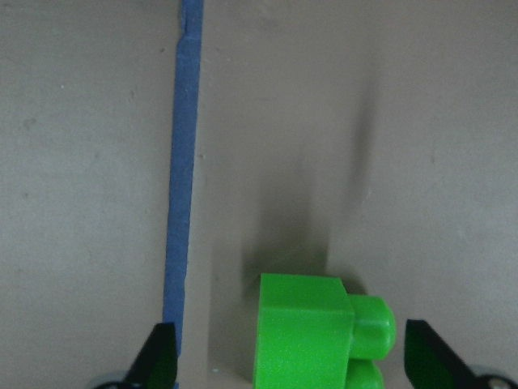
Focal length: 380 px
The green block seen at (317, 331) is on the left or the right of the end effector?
Right.
